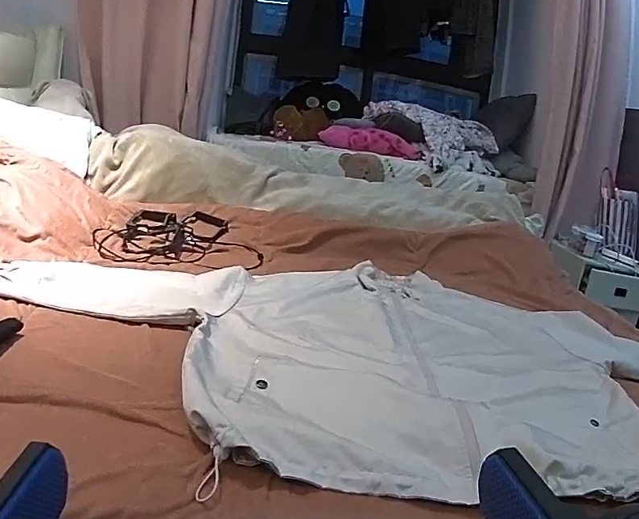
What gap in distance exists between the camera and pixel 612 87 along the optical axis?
2013mm

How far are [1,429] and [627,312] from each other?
2.243m

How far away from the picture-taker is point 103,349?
0.633 m

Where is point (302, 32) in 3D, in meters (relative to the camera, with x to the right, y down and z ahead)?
(-0.058, -1.098, 2.232)

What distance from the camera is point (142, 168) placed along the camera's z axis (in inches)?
54.99

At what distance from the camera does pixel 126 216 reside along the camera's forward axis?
1.179 m

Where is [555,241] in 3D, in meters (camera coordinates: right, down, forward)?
(1.078, -0.099, 2.086)

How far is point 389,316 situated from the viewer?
84.8 centimetres

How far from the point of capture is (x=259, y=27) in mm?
2799

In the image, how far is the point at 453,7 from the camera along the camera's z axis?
87.39 inches

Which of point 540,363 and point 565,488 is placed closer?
point 565,488

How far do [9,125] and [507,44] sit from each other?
283.4 centimetres

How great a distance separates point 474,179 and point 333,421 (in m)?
1.959

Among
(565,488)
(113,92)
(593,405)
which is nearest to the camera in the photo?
(565,488)

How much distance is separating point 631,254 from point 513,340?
1656 mm

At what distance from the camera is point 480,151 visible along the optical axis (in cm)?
240.5

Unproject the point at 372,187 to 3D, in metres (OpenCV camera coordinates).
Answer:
(0.177, -0.236, 1.617)

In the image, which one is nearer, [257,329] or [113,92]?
[257,329]

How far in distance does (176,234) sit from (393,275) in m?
0.519

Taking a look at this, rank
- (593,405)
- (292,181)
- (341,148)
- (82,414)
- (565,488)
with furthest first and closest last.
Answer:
(341,148)
(292,181)
(593,405)
(82,414)
(565,488)

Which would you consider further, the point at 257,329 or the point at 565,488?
the point at 257,329

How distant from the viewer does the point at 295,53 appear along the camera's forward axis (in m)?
2.287

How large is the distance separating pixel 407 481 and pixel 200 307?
462 millimetres
